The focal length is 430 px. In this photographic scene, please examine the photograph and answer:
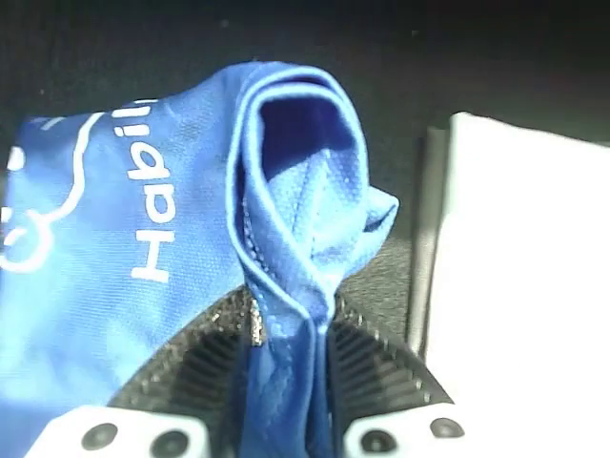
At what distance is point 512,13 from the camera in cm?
21.3

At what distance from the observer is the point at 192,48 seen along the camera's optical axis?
0.683ft

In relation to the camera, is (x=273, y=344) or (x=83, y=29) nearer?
(x=273, y=344)

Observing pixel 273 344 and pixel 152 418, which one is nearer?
pixel 152 418

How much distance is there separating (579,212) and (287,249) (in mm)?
174

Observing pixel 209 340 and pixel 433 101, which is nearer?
pixel 209 340

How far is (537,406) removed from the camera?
8.44 inches

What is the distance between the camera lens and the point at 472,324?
0.687 feet

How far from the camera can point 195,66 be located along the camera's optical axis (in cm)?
20.8

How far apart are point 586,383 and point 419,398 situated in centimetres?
18.1

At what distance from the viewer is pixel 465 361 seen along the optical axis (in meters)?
0.210

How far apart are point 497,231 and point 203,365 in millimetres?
167

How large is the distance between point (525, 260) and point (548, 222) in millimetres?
22

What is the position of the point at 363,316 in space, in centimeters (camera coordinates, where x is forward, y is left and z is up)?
(11.4, -1.7, -2.5)

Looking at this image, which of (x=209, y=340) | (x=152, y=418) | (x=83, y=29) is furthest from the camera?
(x=83, y=29)

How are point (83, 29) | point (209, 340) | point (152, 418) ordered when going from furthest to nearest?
1. point (83, 29)
2. point (209, 340)
3. point (152, 418)

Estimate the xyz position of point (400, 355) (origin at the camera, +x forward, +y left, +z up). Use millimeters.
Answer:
(99, -23, -30)

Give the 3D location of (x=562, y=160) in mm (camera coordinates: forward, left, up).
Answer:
(214, -129, 31)

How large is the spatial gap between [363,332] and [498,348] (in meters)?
0.137

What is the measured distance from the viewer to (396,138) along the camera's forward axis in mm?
212

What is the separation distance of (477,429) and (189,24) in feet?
0.670

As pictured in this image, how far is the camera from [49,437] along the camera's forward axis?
73 mm

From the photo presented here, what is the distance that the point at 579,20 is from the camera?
21.5cm
